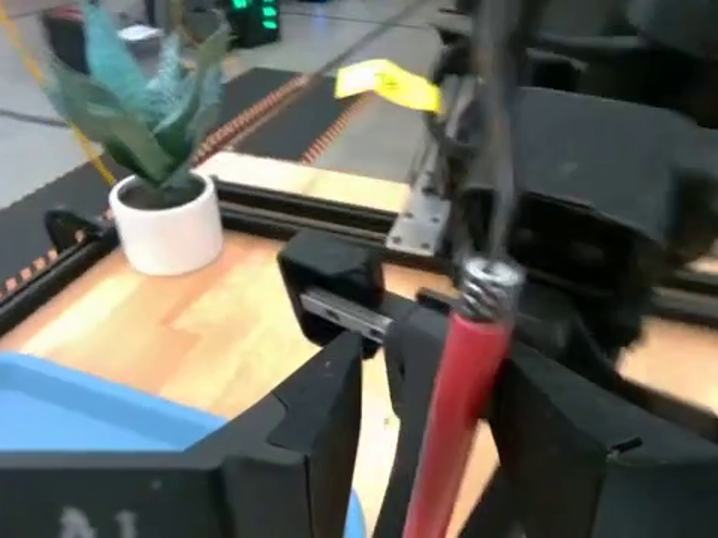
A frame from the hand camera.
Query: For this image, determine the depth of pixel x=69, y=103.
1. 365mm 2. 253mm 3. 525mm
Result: 1
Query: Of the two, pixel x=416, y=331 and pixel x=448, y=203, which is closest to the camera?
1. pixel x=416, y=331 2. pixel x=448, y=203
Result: 1
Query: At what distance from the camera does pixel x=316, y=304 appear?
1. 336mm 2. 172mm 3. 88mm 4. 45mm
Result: 2
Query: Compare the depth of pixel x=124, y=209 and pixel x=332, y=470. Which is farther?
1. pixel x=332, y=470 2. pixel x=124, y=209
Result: 2
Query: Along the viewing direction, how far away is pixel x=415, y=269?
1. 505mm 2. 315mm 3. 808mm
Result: 1
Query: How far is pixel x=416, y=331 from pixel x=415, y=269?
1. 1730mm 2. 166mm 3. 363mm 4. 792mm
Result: 3
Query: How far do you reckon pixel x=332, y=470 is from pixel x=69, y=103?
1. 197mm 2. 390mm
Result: 2
